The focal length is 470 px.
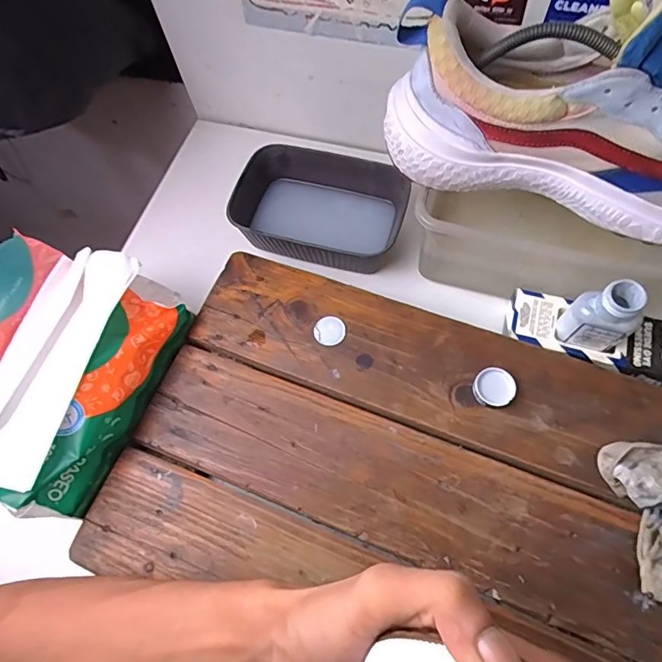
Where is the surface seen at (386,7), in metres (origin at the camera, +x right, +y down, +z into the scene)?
(0.048, -0.275, 0.397)

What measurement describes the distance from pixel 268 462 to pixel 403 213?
0.257m

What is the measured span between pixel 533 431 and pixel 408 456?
0.321ft

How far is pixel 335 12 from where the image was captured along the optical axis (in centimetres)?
41.6

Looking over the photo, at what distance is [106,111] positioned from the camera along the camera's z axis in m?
0.679

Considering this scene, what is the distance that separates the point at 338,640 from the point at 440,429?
19.3 cm

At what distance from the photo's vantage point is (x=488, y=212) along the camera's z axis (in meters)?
0.471

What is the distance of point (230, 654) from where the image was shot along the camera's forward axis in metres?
0.244

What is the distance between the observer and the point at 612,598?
313 millimetres

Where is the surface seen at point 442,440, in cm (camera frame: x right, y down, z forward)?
(8.6, 8.5, 36.2)

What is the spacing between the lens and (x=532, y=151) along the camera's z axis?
33.0cm

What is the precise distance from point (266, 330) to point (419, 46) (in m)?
0.244

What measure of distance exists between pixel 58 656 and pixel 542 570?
31.0 centimetres

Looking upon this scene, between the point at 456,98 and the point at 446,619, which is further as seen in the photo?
the point at 456,98

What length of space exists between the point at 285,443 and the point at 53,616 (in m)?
0.178

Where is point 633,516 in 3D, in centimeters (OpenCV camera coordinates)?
(21.4, 13.1, 33.1)

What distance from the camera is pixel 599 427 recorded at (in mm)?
355

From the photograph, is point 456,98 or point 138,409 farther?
point 138,409

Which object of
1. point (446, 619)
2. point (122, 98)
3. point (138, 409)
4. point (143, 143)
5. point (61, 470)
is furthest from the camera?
point (143, 143)

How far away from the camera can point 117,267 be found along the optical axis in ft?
1.313

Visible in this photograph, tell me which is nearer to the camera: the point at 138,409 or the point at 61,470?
the point at 61,470

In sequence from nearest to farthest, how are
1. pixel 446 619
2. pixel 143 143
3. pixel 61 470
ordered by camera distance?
pixel 446 619, pixel 61 470, pixel 143 143

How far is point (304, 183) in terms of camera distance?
1.670ft
